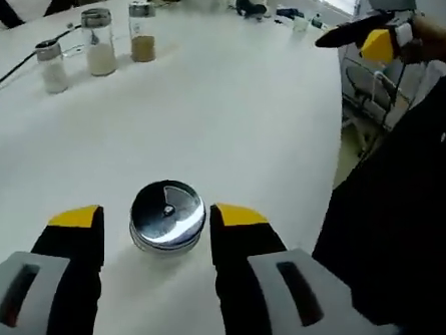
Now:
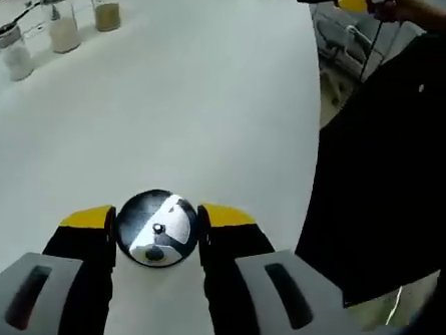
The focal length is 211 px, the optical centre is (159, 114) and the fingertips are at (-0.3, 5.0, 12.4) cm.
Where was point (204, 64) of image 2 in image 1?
[229, 101]
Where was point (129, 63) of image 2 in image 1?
[159, 93]
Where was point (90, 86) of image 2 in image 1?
[120, 110]
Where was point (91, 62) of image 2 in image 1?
[126, 88]
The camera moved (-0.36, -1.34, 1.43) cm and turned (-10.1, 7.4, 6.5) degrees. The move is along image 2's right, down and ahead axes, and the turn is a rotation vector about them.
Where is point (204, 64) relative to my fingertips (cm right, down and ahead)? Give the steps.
In image 1: (229, 101)
Lens distortion: small
Corrected for the turn = (229, 101) rotated by (10.1, -7.4, -6.5) degrees = (197, 58)
Shift in x = 197 - 204 = -7 px, too small to triangulate
Depth: about 32.3 cm
Right of the camera: about 7.2 cm
Down from the camera: about -7.8 cm
From the fingertips = (right, down, depth) - fingertips = (7.2, -7.8, 32.3) - (-0.3, 5.0, 12.4) = (7.5, -12.8, 19.9) cm
Would the fingertips close on that exact spot? no
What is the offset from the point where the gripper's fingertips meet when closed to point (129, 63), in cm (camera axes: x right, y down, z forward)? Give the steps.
In image 1: (159, 93)
Lens distortion: small
Corrected for the turn = (159, 93) rotated by (10.1, -7.4, -6.5) degrees = (126, 56)
Shift in y = 56 - 63 = -7 px, too small to triangulate
Depth: about 31.8 cm
Right of the camera = (x - centre x) * depth / focal length = (129 - 159) * 31.8 / 211 = -4.5 cm
Down from the camera = (y - centre y) * depth / focal length = (63 - 114) * 31.8 / 211 = -7.7 cm
From the fingertips = (right, down, depth) - fingertips = (-4.5, -7.7, 31.8) - (-0.3, 5.0, 12.4) = (-4.2, -12.7, 19.4) cm
Would the fingertips close on that exact spot? no
